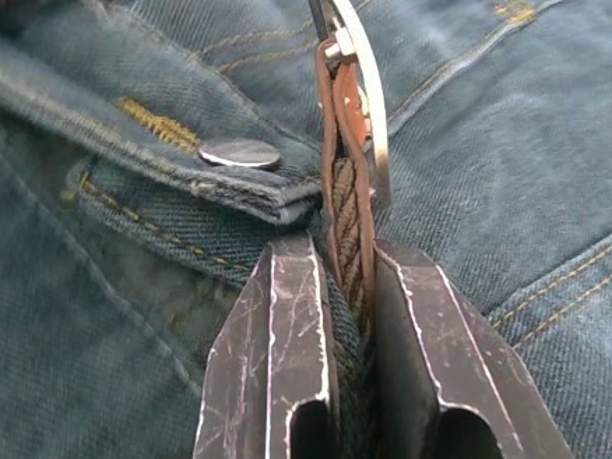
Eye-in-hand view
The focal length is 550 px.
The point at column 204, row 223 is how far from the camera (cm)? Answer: 10 cm
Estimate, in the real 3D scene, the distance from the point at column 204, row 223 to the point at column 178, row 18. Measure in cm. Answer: 7 cm
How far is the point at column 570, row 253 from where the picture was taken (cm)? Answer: 13 cm
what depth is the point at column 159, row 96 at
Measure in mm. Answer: 119 mm
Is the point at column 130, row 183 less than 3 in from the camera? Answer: no
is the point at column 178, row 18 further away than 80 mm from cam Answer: yes
